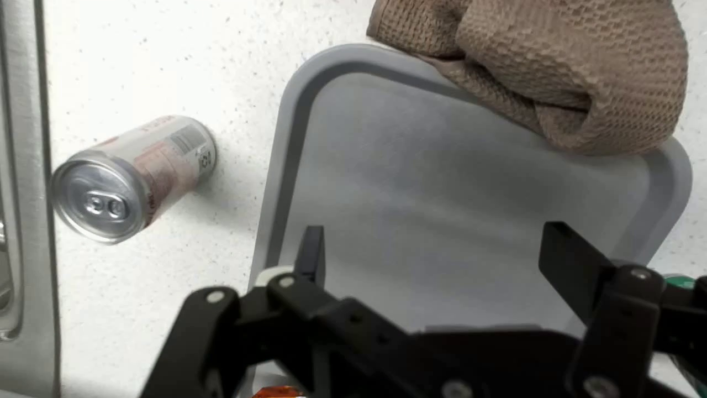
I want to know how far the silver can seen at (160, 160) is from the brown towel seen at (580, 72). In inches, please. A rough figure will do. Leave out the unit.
9
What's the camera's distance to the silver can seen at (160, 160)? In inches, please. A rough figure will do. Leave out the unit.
10
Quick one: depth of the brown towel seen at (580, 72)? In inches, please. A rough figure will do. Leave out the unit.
8
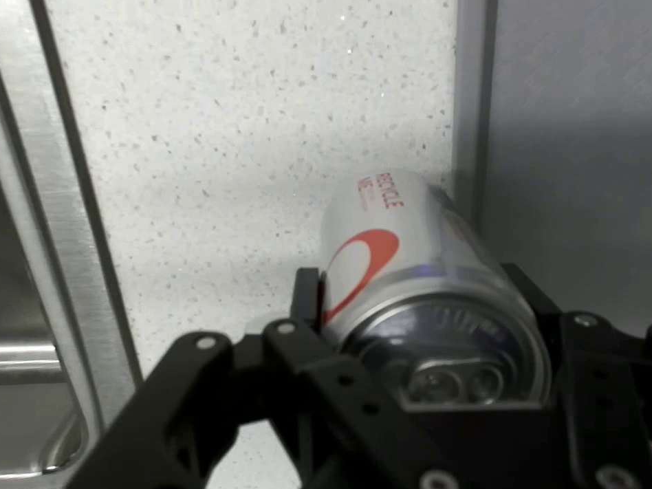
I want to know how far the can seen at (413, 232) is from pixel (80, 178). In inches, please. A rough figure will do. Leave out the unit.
7
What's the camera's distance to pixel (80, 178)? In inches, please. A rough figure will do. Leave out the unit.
10
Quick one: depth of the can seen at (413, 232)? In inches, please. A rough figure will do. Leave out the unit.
6
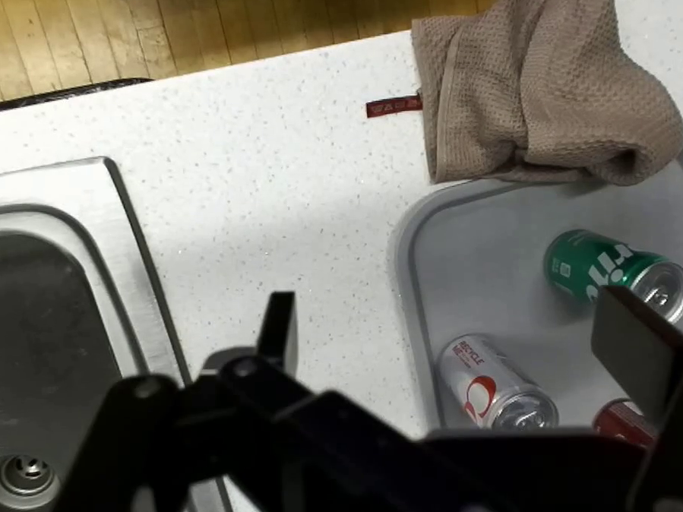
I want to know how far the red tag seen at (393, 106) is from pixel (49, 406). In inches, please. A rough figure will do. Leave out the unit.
18
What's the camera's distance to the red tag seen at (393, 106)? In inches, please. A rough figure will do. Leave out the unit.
17
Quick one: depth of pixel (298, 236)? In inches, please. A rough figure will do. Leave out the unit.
17
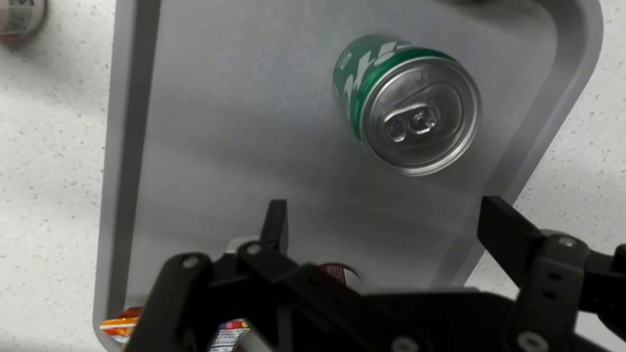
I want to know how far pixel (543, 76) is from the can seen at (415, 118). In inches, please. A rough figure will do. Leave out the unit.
6
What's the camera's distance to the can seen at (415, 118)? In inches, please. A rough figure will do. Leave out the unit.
6
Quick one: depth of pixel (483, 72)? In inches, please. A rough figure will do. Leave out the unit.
10
